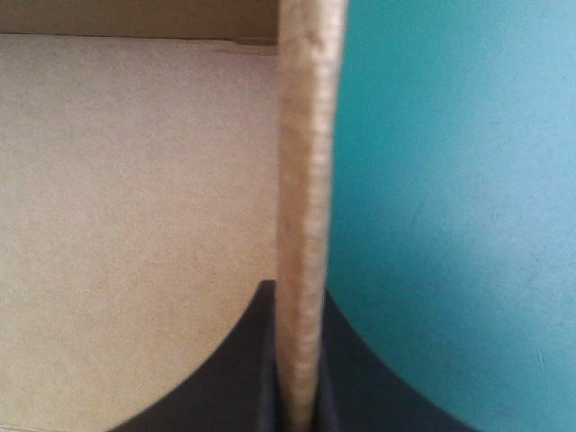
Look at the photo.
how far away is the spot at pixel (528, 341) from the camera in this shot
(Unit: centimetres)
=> About 27.1 centimetres
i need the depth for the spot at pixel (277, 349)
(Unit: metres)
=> About 0.083 metres
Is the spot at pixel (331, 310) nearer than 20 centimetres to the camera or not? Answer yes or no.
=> Yes
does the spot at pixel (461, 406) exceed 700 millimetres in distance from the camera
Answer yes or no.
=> No
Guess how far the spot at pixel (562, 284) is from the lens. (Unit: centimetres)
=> About 27.2 centimetres
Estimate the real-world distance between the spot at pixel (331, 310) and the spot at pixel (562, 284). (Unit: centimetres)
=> About 23.4 centimetres
